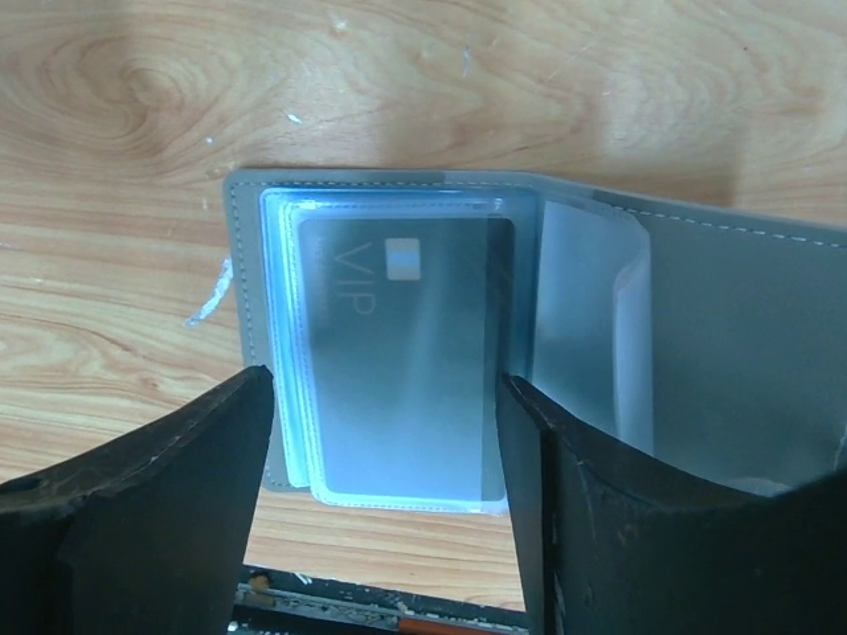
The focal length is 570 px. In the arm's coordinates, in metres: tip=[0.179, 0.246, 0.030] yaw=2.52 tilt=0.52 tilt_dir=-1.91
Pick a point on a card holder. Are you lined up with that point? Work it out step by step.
Card holder: at (704, 323)
Spot straight below the gripper: (384, 376)
Gap right in the image ≈ 0.067 m
Gap up in the image ≈ 0.031 m
Image right, in the arm's axes = (cos(yaw), sin(yaw)) = (cos(2.52), sin(2.52)) = (-0.813, 0.582)
Image up, in the arm's axes = (-sin(yaw), cos(yaw)) = (-0.582, -0.813)
Move = gap right * image right + gap up * image up = 0.067 * (-0.813, 0.582) + 0.031 * (-0.582, -0.813) = (-0.073, 0.014) m
New position = tip + move = (0.179, 0.246) + (-0.073, 0.014) = (0.106, 0.260) m
Length of the move = sqrt((-0.073)^2 + 0.014^2) = 0.074 m
Lined up (within 0.02 m)? 0.074 >= 0.02, so no
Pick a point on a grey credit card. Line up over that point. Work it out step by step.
Grey credit card: at (404, 277)
Spot straight below the gripper: (384, 376)
Gap right in the image ≈ 0.006 m
Gap up in the image ≈ 0.028 m
Image right, in the arm's axes = (cos(yaw), sin(yaw)) = (cos(2.52), sin(2.52)) = (-0.813, 0.582)
Image up, in the arm's axes = (-sin(yaw), cos(yaw)) = (-0.582, -0.813)
Move = gap right * image right + gap up * image up = 0.006 * (-0.813, 0.582) + 0.028 * (-0.582, -0.813) = (-0.021, -0.019) m
New position = tip + move = (0.179, 0.246) + (-0.021, -0.019) = (0.158, 0.227) m
Length of the move = sqrt((-0.021)^2 + (-0.019)^2) = 0.028 m
Lined up to begin with (within 0.02 m)? 0.028 >= 0.02, so no
